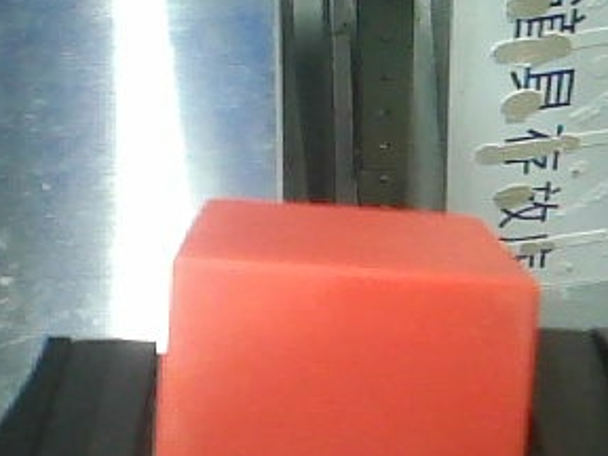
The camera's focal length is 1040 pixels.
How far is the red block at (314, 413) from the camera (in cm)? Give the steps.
Physical span ≈ 3.2 cm
Edges: (160, 400), (526, 431)
Span in pixels = √((526 - 160)² + (431 - 400)²) = 367 px
Depth = focal length × physical span / span in pixels = 1040 × 3.2 / 367 = 9.1 cm
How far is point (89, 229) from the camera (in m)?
0.359
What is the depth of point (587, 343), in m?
0.107
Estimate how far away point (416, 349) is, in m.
0.089
